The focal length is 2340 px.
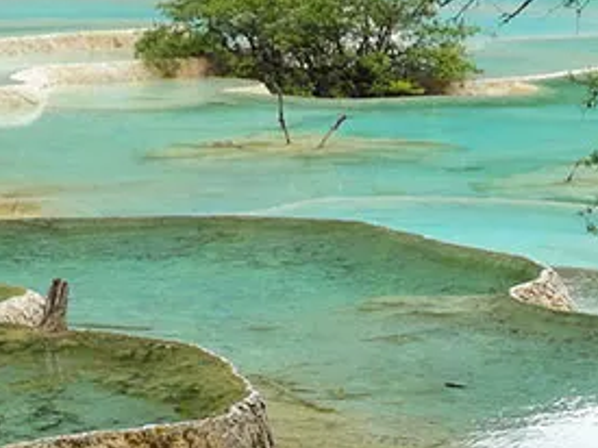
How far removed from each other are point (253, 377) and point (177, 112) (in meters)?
13.2

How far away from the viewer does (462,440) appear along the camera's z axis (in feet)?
29.4

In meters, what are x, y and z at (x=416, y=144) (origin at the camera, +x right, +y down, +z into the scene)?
(1.04, -0.70, 20.79)

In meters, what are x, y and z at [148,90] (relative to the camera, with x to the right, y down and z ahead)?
(-1.61, -1.44, 25.10)

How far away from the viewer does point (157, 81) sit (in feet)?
85.5

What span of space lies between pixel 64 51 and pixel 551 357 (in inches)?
720

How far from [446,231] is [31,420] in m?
8.89

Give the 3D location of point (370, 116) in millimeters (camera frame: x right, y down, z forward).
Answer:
(701, -1055, 22989)

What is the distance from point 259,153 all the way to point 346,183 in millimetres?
1752

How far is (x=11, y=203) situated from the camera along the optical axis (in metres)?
16.0

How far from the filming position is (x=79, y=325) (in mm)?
10855

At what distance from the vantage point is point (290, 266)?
41.7 ft

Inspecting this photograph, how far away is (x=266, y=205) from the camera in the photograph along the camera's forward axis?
54.5 ft

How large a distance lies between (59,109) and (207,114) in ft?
4.82

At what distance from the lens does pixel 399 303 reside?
458 inches

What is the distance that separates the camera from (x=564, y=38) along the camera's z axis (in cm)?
3589

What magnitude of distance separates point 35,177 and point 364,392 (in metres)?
8.38

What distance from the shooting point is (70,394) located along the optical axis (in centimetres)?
766
